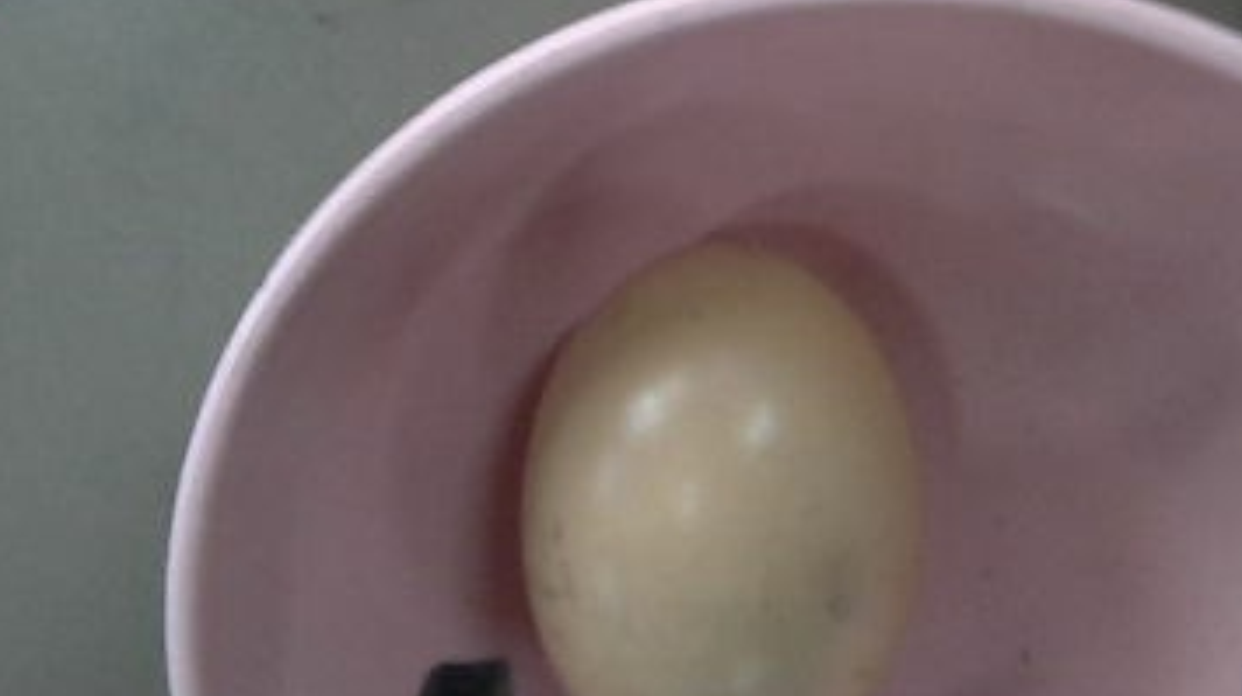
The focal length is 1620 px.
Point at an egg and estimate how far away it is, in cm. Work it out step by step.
Location: (718, 494)
Endpoints: (523, 512), (918, 512)
Size in the image = 918 - 523 = 395 px
Real size ≈ 4.3 cm
Depth = focal length · real size / size in the image = 1620 · 4.3 / 395 = 17.6 cm
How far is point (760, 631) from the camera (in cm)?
16.6
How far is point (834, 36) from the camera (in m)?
0.14
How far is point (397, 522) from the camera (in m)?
0.18
